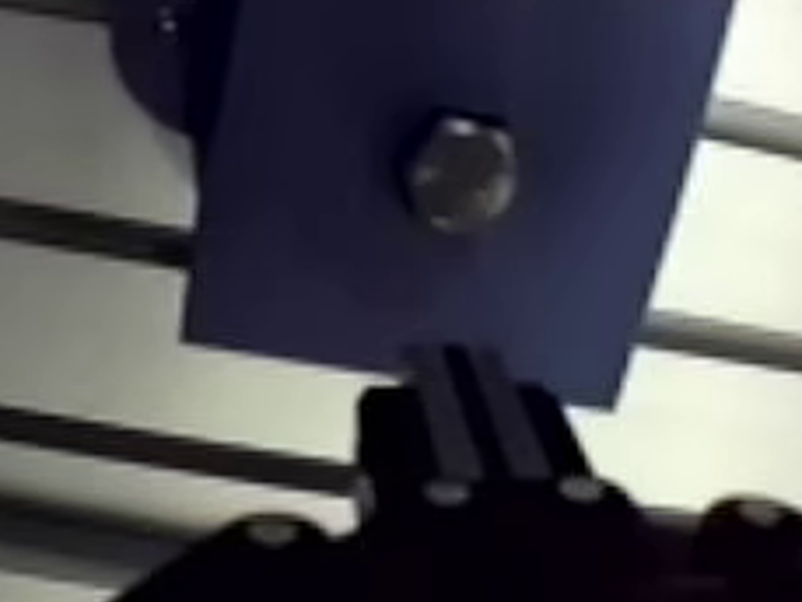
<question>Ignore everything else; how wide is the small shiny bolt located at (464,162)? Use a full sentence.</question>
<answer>From the image, the width of the small shiny bolt located at (464,162) is estimated at 1.7 centimeters.</answer>
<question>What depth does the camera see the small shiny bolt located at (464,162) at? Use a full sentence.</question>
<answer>The distance from the camera to the small shiny bolt located at (464,162) comes out to 20.0 centimeters.</answer>
